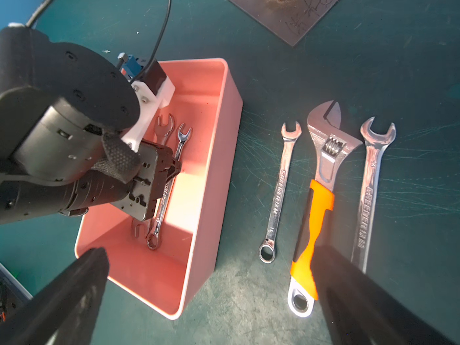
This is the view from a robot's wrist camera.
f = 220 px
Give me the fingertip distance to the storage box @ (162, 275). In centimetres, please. 18.9 centimetres.
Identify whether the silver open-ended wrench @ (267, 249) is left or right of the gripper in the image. Right.
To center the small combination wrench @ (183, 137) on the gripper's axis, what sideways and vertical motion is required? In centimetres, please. Left: 3.1 centimetres, down: 5.3 centimetres.
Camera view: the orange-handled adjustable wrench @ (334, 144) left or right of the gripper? Right.
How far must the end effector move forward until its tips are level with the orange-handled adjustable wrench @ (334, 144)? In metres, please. 0.149 metres.
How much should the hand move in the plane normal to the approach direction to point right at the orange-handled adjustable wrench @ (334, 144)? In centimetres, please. Right: 13.9 centimetres, down: 2.0 centimetres.
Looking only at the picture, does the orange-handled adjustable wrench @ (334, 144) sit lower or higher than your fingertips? Higher.
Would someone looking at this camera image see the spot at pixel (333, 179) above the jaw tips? Yes.
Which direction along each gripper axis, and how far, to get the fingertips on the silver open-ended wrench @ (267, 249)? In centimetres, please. Right: 7.1 centimetres, down: 12.5 centimetres, forward: 11.0 centimetres.
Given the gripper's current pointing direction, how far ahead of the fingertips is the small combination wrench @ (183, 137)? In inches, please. 9.2 inches.
